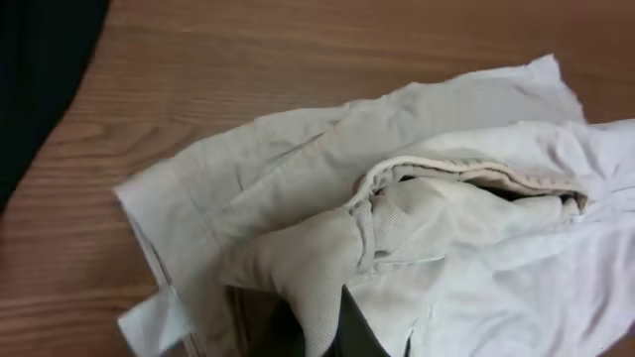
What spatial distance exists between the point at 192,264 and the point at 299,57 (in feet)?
0.68

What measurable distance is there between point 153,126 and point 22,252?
0.12 meters

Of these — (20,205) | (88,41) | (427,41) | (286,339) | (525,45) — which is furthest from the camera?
(525,45)

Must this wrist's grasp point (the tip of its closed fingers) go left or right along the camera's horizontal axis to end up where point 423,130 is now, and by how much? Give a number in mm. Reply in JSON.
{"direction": "right", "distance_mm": 106}

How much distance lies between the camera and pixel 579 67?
0.43m

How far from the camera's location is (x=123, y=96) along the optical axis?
255mm

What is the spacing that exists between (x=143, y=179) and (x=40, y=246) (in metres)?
0.08

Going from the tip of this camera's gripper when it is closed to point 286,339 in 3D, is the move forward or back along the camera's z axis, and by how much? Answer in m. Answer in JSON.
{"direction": "back", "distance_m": 0.036}

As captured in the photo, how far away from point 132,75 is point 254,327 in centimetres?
21.9

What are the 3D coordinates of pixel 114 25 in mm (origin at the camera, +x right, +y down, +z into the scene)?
(-169, -128, 265)

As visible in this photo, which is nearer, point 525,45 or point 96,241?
point 96,241

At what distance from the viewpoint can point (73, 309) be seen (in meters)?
0.21

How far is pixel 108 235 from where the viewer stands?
9.08 inches

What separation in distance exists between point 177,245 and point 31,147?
12.1cm

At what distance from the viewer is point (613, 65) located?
1.494ft

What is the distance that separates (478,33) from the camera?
0.39 meters

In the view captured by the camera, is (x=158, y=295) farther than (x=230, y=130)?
No

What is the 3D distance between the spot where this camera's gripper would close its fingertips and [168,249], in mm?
178

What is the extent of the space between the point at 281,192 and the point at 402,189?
0.337 feet

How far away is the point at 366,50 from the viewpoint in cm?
33.4

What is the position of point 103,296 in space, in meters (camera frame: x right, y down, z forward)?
(-0.149, 0.081, 0.222)

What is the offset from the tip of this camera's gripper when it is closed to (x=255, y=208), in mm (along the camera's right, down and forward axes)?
(-49, -10, 161)

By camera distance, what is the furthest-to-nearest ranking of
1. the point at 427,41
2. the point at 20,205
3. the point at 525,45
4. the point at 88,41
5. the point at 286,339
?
the point at 525,45 > the point at 427,41 > the point at 88,41 > the point at 20,205 > the point at 286,339

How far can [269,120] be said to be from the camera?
28.3 centimetres

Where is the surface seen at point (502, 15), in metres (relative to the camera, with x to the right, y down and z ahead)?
(0.236, -0.211, 0.410)

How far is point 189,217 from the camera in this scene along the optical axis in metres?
0.24
